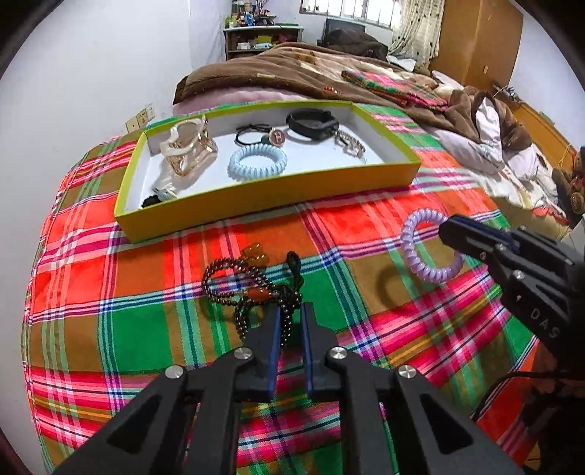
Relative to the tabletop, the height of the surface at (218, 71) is 2.5 centimetres.
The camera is 13.1 centimetres above the tabletop.
